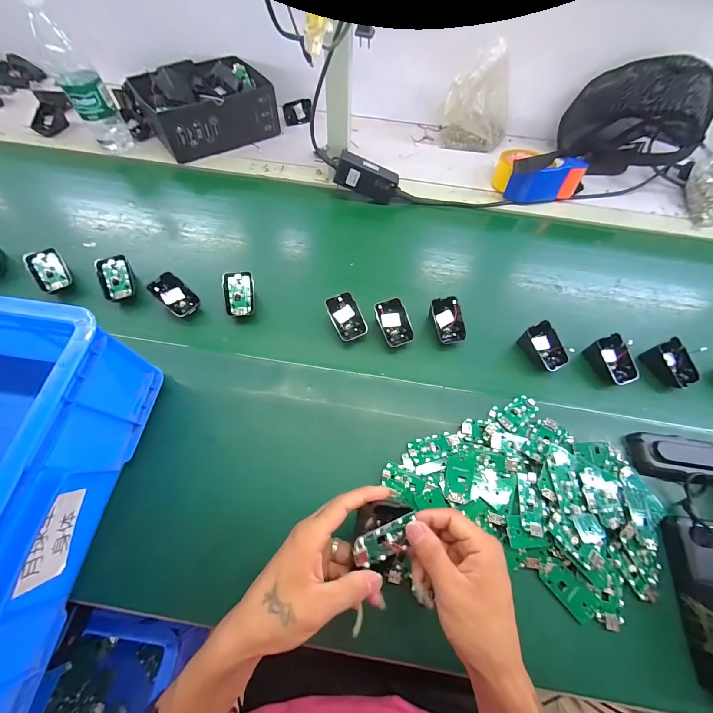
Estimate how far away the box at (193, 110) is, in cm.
66.4
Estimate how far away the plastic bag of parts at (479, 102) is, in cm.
65.0
